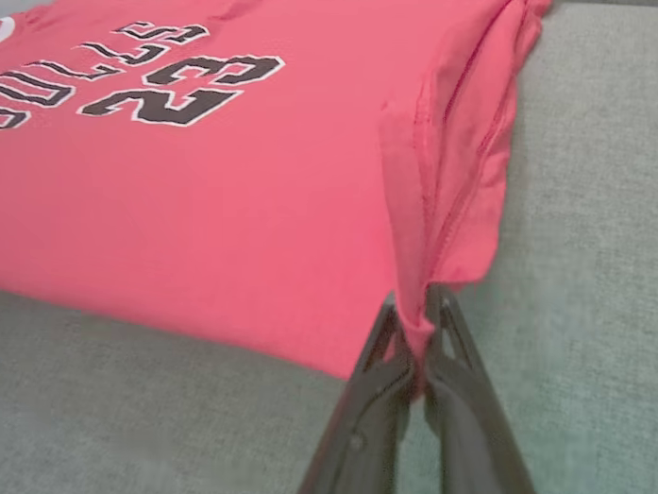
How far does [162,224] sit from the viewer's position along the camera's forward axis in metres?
0.188

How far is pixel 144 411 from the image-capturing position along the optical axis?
0.660 feet

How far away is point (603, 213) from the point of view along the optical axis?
176 millimetres

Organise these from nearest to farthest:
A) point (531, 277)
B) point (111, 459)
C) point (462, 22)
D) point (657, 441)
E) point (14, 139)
point (657, 441), point (531, 277), point (111, 459), point (462, 22), point (14, 139)

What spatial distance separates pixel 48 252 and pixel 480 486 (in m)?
0.185

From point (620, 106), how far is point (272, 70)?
180mm

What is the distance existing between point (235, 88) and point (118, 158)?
0.069 metres

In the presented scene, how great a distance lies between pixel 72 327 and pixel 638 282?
246 mm

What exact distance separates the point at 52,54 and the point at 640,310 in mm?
365

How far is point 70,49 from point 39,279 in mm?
210

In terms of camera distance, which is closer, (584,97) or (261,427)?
(261,427)

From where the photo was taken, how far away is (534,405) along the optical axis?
0.152 meters

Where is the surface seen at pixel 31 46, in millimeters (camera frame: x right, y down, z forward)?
(-194, -132, 344)

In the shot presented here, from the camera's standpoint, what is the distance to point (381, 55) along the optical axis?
0.825ft

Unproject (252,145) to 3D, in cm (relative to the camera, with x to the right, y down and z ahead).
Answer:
(-3.2, -4.4, 21.2)

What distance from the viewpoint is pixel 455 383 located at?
74mm

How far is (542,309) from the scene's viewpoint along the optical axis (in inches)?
6.52

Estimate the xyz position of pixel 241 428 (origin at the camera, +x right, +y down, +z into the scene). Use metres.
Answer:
(-0.033, 0.070, 0.184)

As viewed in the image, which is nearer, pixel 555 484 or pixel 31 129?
pixel 555 484

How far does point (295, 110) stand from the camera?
227 millimetres

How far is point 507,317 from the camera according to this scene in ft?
0.552

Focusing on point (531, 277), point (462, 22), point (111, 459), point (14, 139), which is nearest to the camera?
point (531, 277)

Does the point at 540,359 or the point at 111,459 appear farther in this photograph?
the point at 111,459
